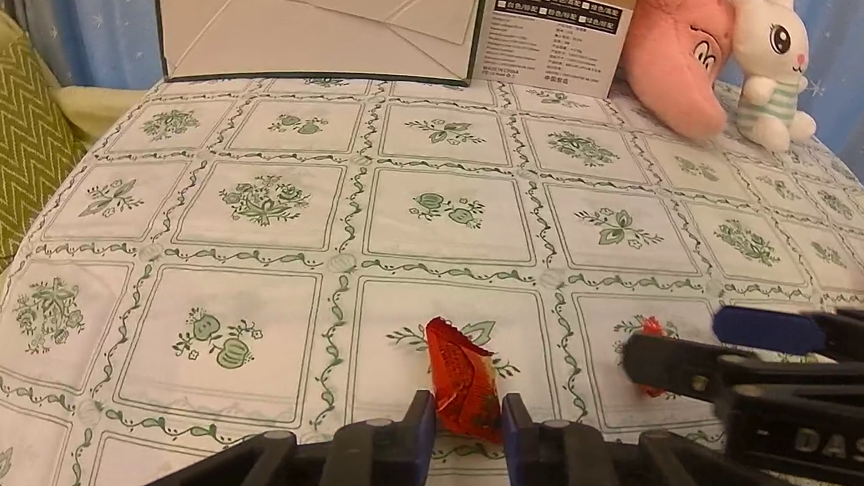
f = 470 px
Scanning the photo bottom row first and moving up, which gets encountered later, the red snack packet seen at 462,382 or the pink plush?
the pink plush

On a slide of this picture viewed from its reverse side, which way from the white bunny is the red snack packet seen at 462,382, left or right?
right

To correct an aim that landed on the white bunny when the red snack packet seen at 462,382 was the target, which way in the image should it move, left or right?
left

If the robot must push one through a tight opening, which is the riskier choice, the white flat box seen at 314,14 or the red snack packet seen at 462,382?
the white flat box

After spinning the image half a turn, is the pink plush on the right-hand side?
no

